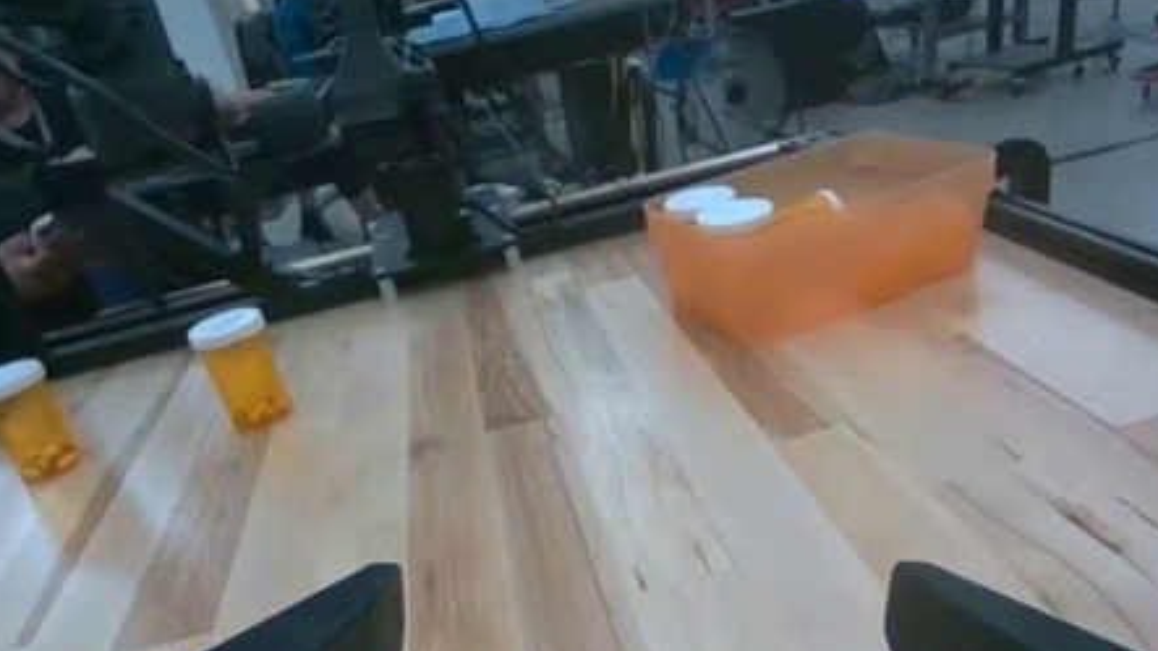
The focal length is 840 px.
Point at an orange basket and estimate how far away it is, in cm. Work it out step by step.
Location: (869, 236)
Edges: (670, 285), (993, 179)
Size in the image = √((993 - 670)² + (285 - 179)²) = 340 px
Physical size ≈ 19.9 cm
Depth = focal length · physical size / size in the image = 840 · 19.9 / 340 = 49.2 cm
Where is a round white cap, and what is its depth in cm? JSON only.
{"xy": [735, 218], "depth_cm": 49.2}
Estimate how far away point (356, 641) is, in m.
0.088
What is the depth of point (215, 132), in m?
0.464
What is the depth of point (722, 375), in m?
0.471
